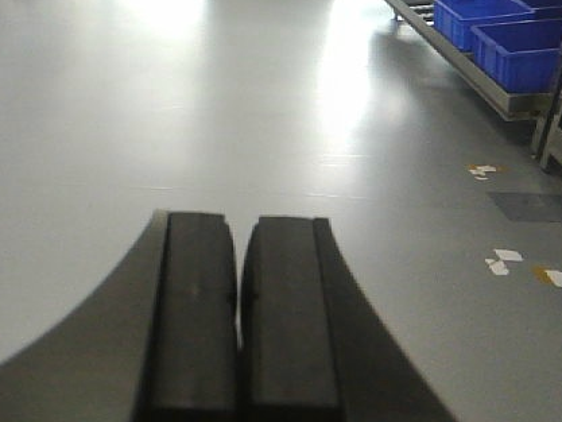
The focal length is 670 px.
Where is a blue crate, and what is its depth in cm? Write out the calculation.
Pixel: (462, 11)
Opposite edges: (434, 25), (533, 14)
Span in pixels = sqrt((533 - 434)**2 + (25 - 14)**2) = 100 px
Real span ~ 43.3 cm
Depth = focal length * real span / span in pixels = 670 * 43.3 / 100 = 290.1 cm
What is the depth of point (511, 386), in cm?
140.2
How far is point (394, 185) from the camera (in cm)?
212.7
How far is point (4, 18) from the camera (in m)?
3.337
